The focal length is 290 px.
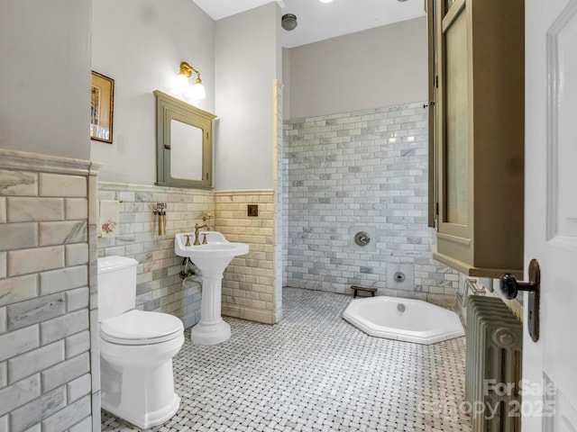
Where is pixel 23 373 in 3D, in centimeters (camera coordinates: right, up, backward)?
(-83, -50, -90)

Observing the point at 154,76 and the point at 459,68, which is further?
the point at 154,76

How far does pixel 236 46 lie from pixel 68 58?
2333 millimetres

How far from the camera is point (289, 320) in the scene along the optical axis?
295cm

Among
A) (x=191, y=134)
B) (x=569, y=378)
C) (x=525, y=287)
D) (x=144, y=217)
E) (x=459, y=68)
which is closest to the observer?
(x=569, y=378)

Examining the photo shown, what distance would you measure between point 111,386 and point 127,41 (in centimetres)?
240

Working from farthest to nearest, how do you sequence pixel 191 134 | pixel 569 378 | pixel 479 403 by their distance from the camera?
pixel 191 134 → pixel 479 403 → pixel 569 378

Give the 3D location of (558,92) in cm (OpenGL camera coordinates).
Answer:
(48, 22, -51)

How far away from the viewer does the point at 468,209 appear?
89cm

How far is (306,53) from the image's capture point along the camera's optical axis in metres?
4.00

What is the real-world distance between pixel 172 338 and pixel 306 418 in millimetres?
852

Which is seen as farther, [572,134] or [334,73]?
[334,73]

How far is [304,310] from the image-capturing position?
3270mm

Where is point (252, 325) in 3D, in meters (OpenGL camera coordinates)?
(-0.35, -1.08, -2.84)

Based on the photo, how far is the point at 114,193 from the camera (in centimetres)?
211

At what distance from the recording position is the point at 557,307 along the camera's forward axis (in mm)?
488

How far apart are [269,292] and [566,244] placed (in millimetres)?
2572

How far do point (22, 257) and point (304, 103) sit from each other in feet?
12.3

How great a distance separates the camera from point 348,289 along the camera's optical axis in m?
3.78

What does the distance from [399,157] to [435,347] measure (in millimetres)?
2130

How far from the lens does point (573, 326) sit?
0.44 m

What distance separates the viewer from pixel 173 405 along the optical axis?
64.1 inches

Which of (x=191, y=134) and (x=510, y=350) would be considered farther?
(x=191, y=134)
